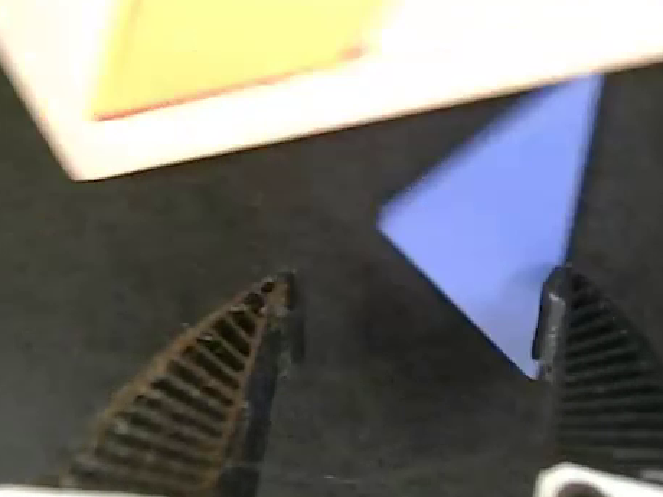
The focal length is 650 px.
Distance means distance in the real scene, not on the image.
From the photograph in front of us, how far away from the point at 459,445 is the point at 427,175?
0.082 m

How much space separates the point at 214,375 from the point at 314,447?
91 mm

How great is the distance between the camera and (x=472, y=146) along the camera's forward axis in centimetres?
12.9

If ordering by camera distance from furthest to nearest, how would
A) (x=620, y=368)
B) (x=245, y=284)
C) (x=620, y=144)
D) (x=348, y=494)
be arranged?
(x=348, y=494)
(x=245, y=284)
(x=620, y=144)
(x=620, y=368)

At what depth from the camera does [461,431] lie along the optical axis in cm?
17.5

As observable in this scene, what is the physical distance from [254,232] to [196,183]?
1.7 centimetres

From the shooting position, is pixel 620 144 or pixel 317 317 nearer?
pixel 620 144

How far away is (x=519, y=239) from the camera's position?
14.0 centimetres

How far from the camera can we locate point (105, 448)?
0.088 m

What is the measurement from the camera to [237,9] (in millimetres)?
115

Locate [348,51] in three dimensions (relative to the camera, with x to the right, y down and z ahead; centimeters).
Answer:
(0.3, -3.6, 11.6)

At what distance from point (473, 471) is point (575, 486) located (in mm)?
109

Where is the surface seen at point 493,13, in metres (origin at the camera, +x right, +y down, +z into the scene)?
(0.028, -0.040, 0.109)

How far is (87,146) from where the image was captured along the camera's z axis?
0.139m

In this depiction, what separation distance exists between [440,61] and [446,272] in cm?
5.1

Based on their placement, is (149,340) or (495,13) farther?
(149,340)

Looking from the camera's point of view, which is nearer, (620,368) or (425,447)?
(620,368)

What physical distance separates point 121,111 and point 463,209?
73 mm

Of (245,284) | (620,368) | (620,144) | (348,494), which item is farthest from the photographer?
(348,494)

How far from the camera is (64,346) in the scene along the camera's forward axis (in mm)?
178

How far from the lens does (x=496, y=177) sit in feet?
0.434

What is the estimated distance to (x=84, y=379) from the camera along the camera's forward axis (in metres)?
0.185

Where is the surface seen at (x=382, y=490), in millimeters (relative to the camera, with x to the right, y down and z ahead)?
(15, 69, 193)
